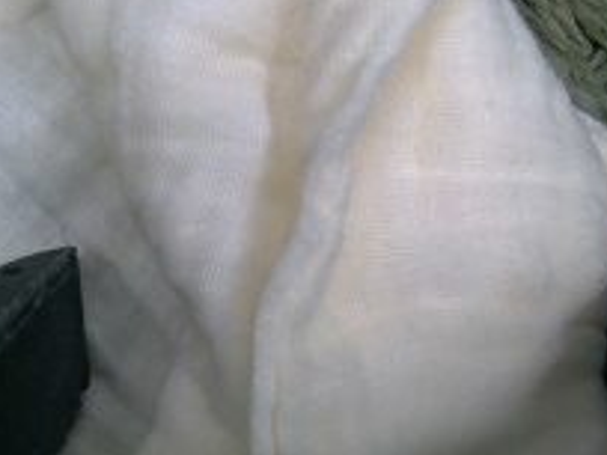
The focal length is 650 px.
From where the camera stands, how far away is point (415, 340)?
0.265 ft

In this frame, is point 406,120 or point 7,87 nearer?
point 406,120

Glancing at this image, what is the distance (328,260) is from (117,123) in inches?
1.30

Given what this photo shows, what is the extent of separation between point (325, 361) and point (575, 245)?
0.036m

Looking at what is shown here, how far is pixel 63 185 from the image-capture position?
0.098 meters

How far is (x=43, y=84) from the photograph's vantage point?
10.6 cm

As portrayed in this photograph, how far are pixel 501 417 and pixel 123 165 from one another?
0.193ft

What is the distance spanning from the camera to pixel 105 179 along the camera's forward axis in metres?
0.092

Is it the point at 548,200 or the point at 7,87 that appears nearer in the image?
the point at 548,200

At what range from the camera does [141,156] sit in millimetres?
83

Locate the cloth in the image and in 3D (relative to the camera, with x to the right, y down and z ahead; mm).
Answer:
(278,257), at (-3, 4, 81)

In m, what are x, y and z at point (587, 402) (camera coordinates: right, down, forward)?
(0.038, 0.024, 0.087)

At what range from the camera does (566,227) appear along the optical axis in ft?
0.276

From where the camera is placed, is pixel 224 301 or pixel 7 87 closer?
pixel 224 301

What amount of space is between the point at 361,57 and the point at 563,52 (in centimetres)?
5.0

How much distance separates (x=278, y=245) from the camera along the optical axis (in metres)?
0.081

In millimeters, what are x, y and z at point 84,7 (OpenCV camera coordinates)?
(-29, -29, 85)

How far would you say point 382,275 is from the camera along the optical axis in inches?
3.20
